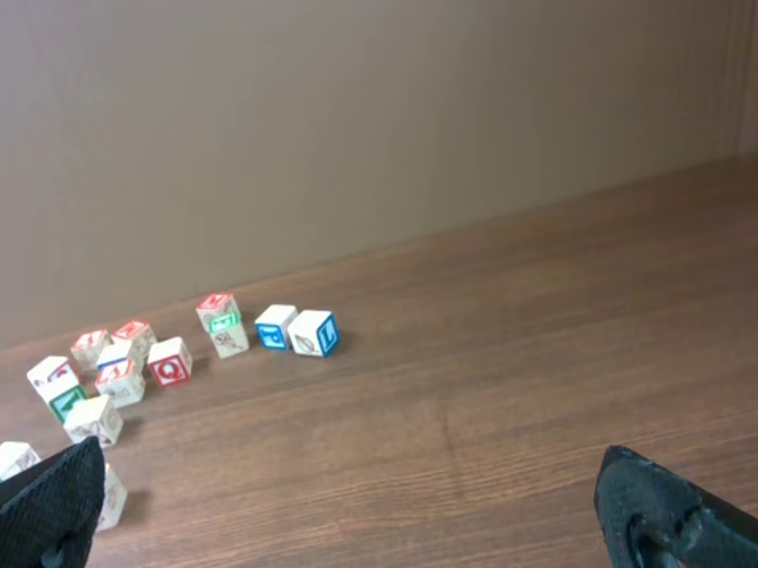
Query: How far do I shift left or right to line up with the whitish blue-topped cube at (280, 314)? Give it in centimeters. Roughly is fine.
Result: left 7
Query: How far ahead along the tool axis is the whitish blue-topped cube at (280, 314) from the TCP? Give it in centimeters. Roughly is fine. Just the number.
Result: 35
